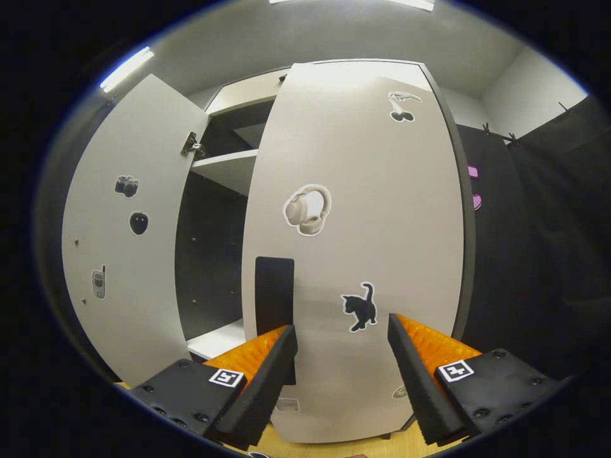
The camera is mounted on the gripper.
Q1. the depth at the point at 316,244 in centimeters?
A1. In this image, the depth of the point at 316,244 is roughly 22.1 centimetres.

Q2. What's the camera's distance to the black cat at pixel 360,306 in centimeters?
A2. The black cat at pixel 360,306 appears at a camera distance of 20.3 centimetres.

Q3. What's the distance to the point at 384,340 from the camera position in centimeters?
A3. Seen from the camera, the point at 384,340 lies at a depth of 19.0 centimetres.

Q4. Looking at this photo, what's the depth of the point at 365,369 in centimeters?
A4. Measured from the camera, the point at 365,369 is 18.7 centimetres away.

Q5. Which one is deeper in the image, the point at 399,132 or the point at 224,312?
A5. From the camera's viewpoint, the farther of the point at 224,312 and the point at 399,132 is the point at 224,312.

